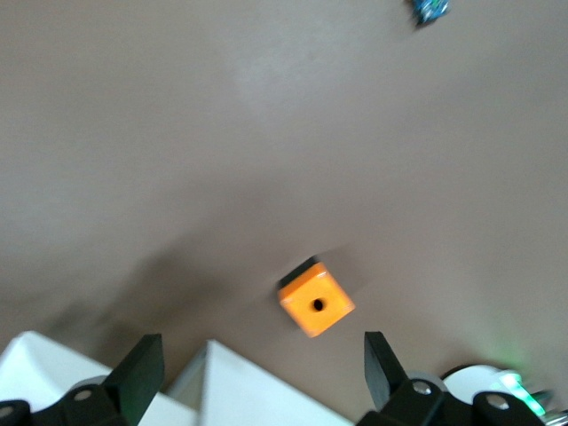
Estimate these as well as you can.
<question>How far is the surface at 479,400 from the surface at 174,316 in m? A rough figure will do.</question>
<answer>0.50 m</answer>
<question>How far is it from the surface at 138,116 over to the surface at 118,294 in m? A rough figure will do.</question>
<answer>0.26 m</answer>
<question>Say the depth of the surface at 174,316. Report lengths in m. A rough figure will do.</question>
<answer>0.53 m</answer>
